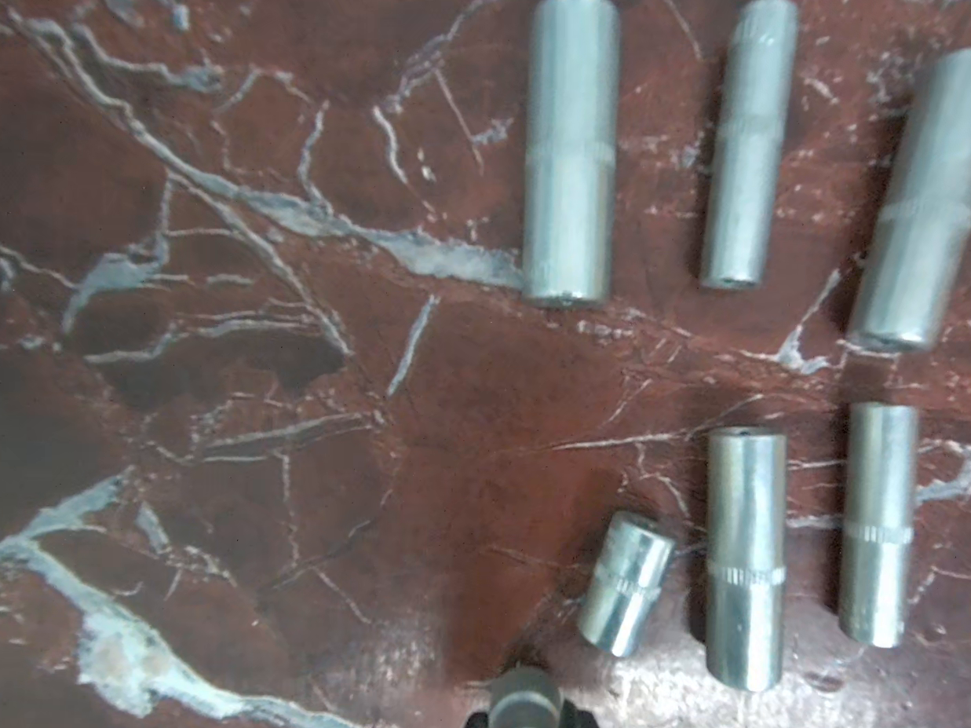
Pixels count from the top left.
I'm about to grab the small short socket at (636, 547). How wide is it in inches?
~0.5 in
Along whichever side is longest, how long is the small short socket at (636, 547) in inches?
~1.0 in
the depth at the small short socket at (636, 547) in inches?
~4.0 in
